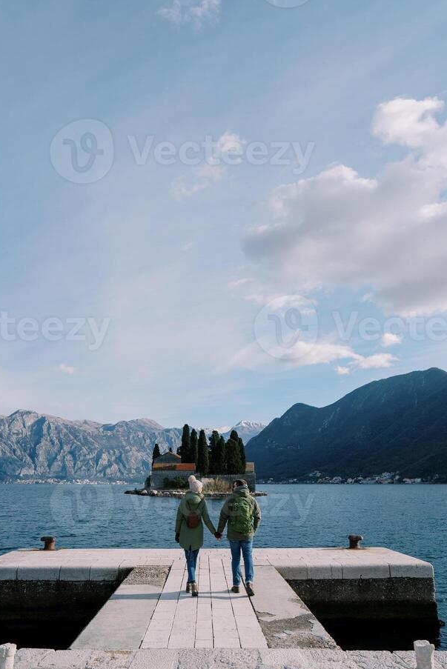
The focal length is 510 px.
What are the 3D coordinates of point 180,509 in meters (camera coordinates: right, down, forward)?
(-0.99, 4.06, 11.72)

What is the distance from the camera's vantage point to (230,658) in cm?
734

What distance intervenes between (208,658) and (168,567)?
7356 mm

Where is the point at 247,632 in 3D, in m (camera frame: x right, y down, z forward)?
(0.40, 5.05, 8.58)

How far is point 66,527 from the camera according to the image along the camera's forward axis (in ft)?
162

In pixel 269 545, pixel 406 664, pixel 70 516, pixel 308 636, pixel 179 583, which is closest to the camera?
pixel 406 664

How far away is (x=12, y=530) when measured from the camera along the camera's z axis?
48529mm

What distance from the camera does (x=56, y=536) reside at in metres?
41.2

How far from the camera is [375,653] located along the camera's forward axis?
7.60 meters

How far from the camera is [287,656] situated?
7.47 metres

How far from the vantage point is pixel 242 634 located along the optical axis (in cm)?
845

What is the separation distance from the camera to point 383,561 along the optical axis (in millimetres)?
14508

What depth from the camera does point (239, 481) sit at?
12.1 m

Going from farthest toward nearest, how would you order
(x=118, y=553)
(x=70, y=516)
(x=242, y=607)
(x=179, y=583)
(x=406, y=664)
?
(x=70, y=516) → (x=118, y=553) → (x=179, y=583) → (x=242, y=607) → (x=406, y=664)

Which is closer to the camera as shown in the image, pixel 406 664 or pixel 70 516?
pixel 406 664

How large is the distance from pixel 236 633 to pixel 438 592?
15.9 m

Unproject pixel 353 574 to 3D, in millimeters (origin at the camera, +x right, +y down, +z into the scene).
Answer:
(3584, 6643, 14002)

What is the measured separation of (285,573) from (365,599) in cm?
229

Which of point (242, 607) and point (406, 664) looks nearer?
point (406, 664)

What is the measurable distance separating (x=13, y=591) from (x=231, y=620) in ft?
24.9

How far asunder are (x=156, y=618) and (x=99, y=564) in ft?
17.7

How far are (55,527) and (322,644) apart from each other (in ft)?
157

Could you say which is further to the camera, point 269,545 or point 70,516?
point 70,516
